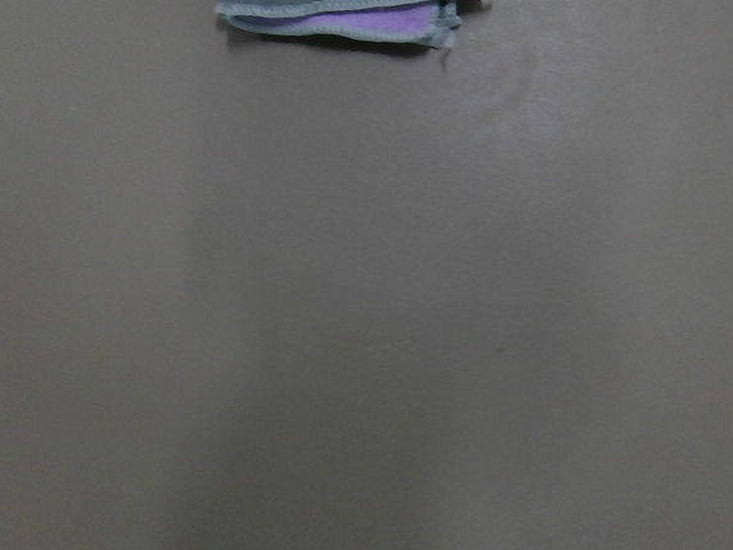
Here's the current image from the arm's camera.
Of the surface at <89, 190> and the surface at <687, 437>, which lies nearer to the camera?
Answer: The surface at <687, 437> is in front.
Tell me how far it is between the surface at <584, 83> and the surface at <687, 437>.
Answer: It comes to 17.8 cm.
Depth of the surface at <1, 369> from the viewer?
Answer: It's 30.3 cm away.
depth from camera for the surface at <143, 136>
Answer: It's roughly 31.1 cm from the lens.
I'd like to know the distance between the surface at <143, 136> and the surface at <593, 171>.
Answer: They're about 23.0 cm apart.
From the camera, how far is the surface at <434, 504>?
Answer: Its depth is about 27.6 cm.
Between the surface at <89, 190> and the surface at <434, 504>, what's the distance?
Answer: Roughly 23.5 cm in a straight line.
For this image, determine the depth of the surface at <584, 83>.
Answer: About 29.3 cm from the camera.
